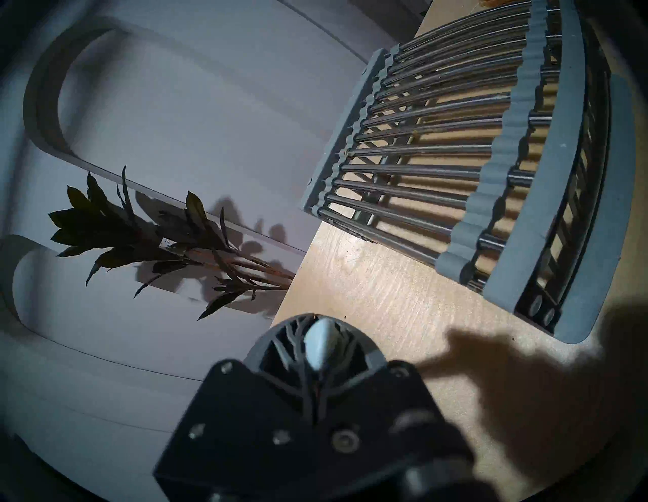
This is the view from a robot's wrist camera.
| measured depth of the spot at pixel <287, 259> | 5.4 ft |
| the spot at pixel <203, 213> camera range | 4.3 ft |
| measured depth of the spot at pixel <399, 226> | 0.9 ft |
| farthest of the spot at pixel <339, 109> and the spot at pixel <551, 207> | the spot at pixel <339, 109> |
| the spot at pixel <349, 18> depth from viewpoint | 4.8 ft |
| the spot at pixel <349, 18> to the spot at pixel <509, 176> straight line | 6.8 ft |
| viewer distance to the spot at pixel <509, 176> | 0.3 ft |
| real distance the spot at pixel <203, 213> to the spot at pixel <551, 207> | 4.7 ft |
